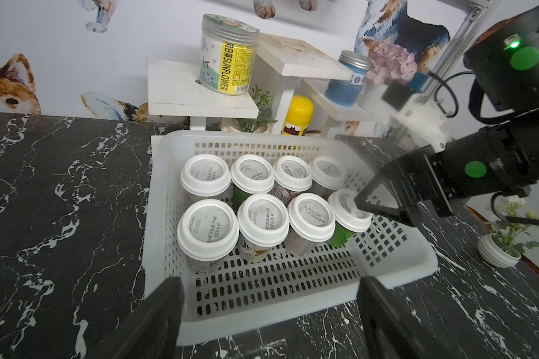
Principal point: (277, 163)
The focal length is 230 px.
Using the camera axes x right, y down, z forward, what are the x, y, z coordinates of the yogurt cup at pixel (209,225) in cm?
[-7.5, 7.1, 26.7]
